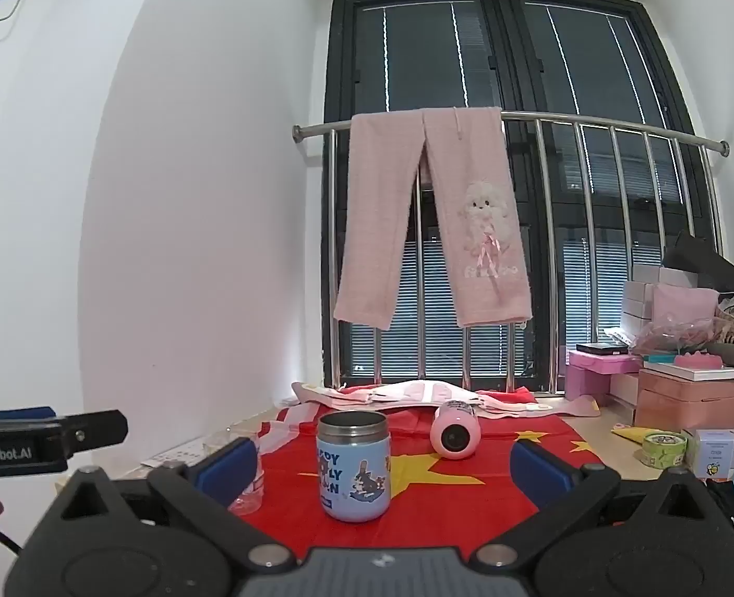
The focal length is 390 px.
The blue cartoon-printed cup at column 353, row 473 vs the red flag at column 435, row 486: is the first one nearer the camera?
Yes
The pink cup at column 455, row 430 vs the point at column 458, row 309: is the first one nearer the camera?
Yes
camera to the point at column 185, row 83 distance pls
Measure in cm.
65.7 cm
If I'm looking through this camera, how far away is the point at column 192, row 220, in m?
0.723 m
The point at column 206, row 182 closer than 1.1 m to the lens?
Yes
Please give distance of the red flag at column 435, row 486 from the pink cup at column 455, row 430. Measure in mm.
121 mm
